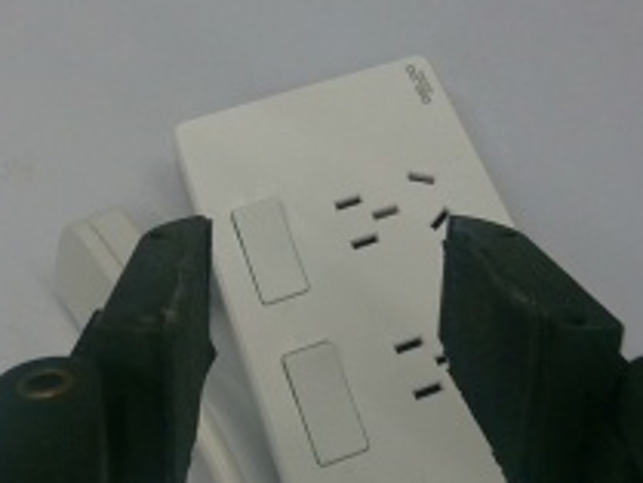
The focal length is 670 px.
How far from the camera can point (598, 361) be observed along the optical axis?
74 mm

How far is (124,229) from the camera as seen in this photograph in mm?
181

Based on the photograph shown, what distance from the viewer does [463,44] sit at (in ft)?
0.81

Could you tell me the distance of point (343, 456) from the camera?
0.17 metres

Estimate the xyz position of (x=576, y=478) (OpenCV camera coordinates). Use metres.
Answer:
(0.028, 0.026, 0.077)

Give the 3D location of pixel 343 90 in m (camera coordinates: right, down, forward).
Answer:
(0.006, -0.047, 0.208)

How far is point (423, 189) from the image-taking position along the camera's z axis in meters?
0.20

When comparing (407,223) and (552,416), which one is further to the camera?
(407,223)

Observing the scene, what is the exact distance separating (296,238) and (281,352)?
0.03 m

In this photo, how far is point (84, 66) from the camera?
9.17 inches

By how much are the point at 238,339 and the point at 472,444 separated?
6.5cm

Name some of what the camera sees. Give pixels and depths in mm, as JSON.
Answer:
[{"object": "white plastic power strip", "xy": [373, 324], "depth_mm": 181}]

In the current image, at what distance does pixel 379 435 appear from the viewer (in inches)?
6.74

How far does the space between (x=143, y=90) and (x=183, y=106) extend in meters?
0.02

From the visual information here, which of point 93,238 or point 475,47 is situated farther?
point 475,47

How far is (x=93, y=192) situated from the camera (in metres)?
0.21

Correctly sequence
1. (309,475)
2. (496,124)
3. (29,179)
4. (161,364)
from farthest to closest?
(496,124) → (29,179) → (309,475) → (161,364)

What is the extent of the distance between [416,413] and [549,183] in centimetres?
9.9
